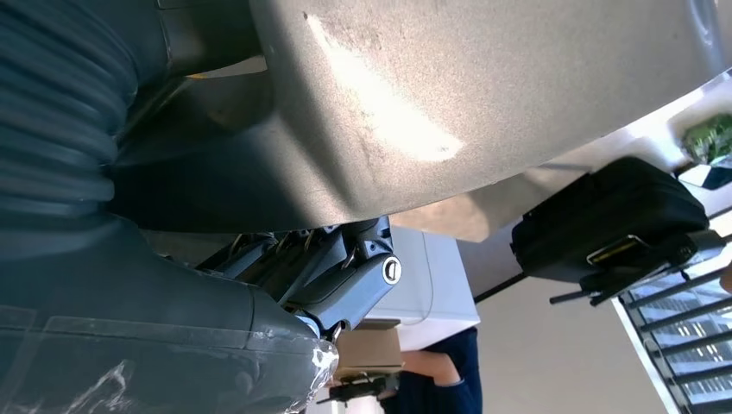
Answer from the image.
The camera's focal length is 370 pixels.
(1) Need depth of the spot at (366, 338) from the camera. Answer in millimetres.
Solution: 1128
